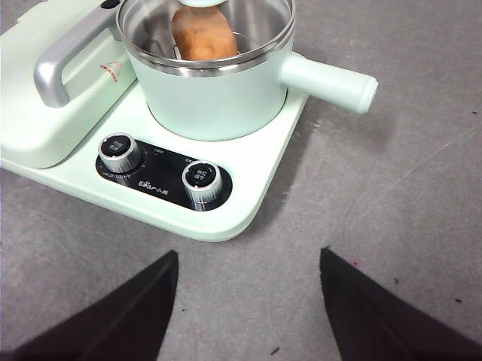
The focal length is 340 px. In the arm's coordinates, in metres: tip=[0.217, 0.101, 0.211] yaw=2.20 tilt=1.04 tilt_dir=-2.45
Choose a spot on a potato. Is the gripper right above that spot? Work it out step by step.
Potato: at (204, 34)
Where the gripper would land: below the picture
Offset right in the picture ≈ -0.043 m
Offset up in the picture ≈ 0.233 m
Picture right, in the arm's axes = (cos(yaw), sin(yaw)) = (cos(2.20), sin(2.20)) = (-0.589, 0.808)
Picture up, in the arm's axes = (-sin(yaw), cos(yaw)) = (-0.808, -0.589)
Move = offset right · picture right + offset up · picture up = -0.043 · (-0.589, 0.808) + 0.233 · (-0.808, -0.589) = (-0.163, -0.172) m
Target = tip + move = (0.217, 0.101) + (-0.163, -0.172) = (0.054, -0.071) m
Length of the move = √((-0.163)² + (-0.172)²) = 0.237 m
Lined up (within 0.02 m)? 0.237 ≥ 0.02, so no
